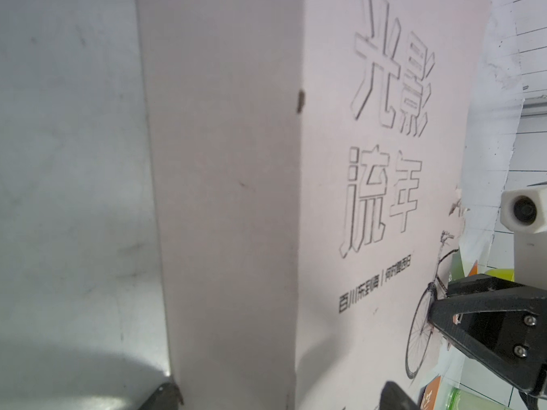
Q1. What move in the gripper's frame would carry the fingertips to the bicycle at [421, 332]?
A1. right: 105 millimetres, down: 53 millimetres and forward: 81 millimetres

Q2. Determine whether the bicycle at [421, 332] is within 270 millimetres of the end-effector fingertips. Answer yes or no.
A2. yes

